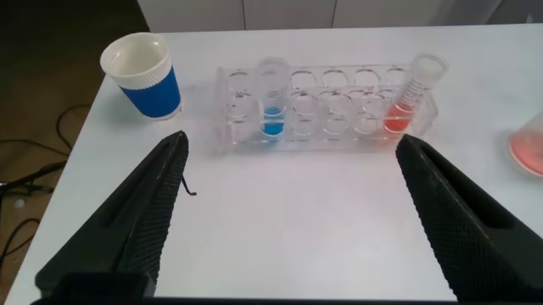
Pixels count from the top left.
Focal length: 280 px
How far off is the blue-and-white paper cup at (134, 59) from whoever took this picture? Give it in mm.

323 millimetres.

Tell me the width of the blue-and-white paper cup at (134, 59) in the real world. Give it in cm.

7.0 centimetres.

